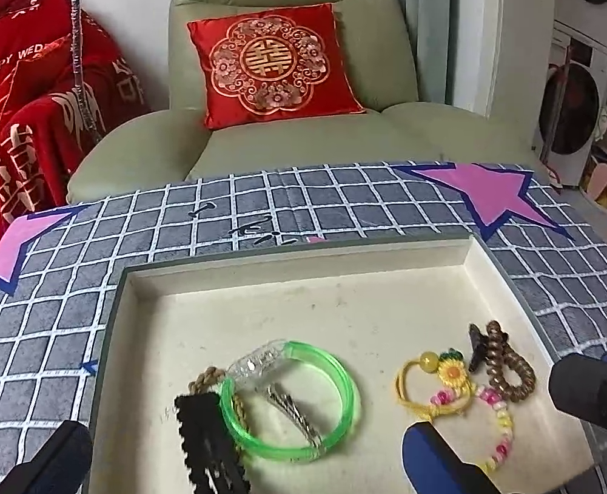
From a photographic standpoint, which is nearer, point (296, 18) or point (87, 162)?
point (87, 162)

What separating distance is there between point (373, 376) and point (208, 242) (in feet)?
0.643

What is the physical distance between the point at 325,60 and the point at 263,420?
96.1 cm

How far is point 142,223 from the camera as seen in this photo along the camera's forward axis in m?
0.375

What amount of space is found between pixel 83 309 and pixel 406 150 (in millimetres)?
672

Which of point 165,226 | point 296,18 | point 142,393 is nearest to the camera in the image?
point 142,393

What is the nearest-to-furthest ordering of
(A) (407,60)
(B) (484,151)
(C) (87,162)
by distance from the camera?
(C) (87,162), (B) (484,151), (A) (407,60)

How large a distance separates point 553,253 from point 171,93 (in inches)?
44.37

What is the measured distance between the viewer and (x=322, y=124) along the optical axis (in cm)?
88.4

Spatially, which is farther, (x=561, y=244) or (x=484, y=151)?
(x=484, y=151)

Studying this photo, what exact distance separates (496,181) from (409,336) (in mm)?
329

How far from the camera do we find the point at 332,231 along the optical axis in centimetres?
35.7

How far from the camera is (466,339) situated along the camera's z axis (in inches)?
10.06

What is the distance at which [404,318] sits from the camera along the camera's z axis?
0.884 feet

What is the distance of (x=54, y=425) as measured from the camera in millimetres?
187

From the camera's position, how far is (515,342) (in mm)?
246

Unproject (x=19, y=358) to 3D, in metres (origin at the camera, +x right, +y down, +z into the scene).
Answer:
(-0.229, 0.082, 0.229)

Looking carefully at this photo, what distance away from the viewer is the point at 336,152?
74.7 cm

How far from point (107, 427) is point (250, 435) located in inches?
3.35

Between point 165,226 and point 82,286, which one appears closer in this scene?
point 82,286

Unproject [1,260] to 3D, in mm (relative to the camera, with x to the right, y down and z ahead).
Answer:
(-344, -1, 330)

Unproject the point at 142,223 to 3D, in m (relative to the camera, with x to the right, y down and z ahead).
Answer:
(-0.170, -0.030, 0.375)

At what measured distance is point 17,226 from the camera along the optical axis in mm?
390
